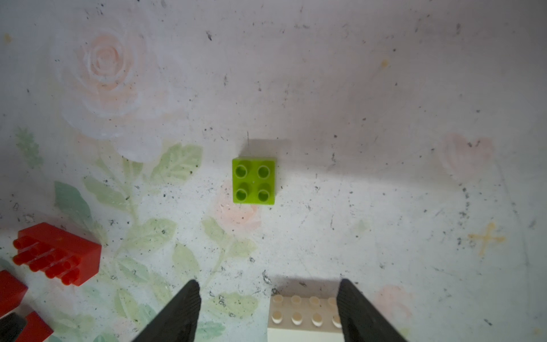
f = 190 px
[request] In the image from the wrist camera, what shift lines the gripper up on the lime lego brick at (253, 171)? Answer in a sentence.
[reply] In the plane at right angles to the fingers, the tool must move to align with the lime lego brick at (253, 171) by 1.2 cm left and 3.0 cm up.
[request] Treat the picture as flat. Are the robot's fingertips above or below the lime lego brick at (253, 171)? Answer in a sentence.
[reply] The robot's fingertips appear below the lime lego brick at (253, 171) in the picture.
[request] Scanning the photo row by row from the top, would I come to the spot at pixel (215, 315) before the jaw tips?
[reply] No.
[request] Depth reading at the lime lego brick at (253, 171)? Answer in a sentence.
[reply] The camera depth at the lime lego brick at (253, 171) is 13.8 cm.
